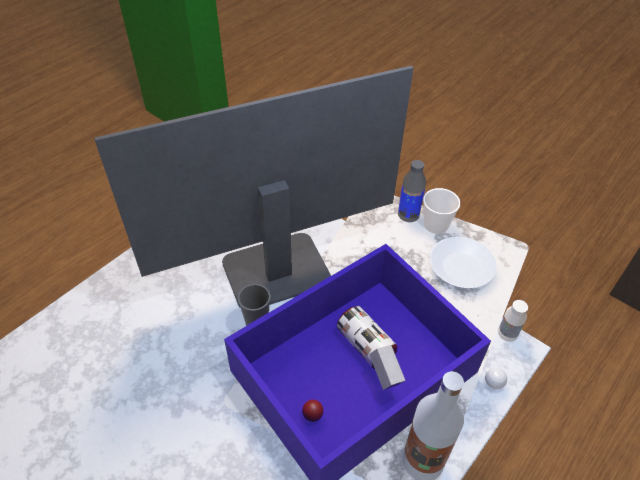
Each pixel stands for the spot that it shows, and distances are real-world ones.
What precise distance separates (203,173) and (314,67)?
2699 millimetres

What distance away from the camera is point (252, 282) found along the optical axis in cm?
133.4

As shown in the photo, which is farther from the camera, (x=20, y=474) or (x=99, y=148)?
(x=20, y=474)

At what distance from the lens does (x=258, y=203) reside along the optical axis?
3.878 feet

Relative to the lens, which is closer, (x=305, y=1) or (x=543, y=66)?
(x=543, y=66)

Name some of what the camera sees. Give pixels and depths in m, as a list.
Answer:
- cup (440, 205): 1.465 m

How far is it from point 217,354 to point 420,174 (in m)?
0.608

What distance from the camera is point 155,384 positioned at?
3.860 ft

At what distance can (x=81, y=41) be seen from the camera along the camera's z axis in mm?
3757

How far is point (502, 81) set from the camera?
11.590 ft

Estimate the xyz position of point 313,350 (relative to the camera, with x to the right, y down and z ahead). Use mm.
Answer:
(-13, 228, 1229)

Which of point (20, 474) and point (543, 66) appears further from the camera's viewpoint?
point (543, 66)

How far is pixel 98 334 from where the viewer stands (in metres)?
1.251

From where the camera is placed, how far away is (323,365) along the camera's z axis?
120.6 cm

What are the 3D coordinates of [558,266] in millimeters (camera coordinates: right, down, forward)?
(1044, 116, 2604)

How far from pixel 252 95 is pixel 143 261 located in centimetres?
239.5

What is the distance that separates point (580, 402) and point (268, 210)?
1602 mm

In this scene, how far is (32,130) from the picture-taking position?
10.394 ft
